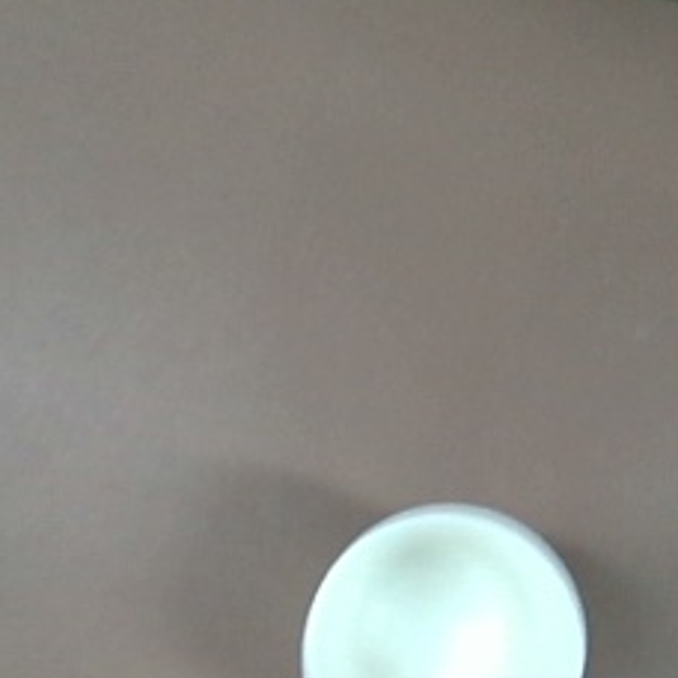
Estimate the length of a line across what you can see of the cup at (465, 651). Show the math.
Real size ≈ 8.1 cm
Edge pixels: (301, 651), (587, 651)
Size in the image = 587 − 301 = 286 px
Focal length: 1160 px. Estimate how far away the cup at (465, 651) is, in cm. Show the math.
Depth = focal length × real size ÷ size in the image = 1160 × 8.1 ÷ 286 = 32.9 cm
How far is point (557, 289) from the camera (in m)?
0.396
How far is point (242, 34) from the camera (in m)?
0.400
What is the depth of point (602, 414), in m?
0.395
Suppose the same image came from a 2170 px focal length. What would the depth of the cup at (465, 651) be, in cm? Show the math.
Depth = focal length × real size ÷ size in the image = 2170 × 8.1 ÷ 286 = 61.5 cm
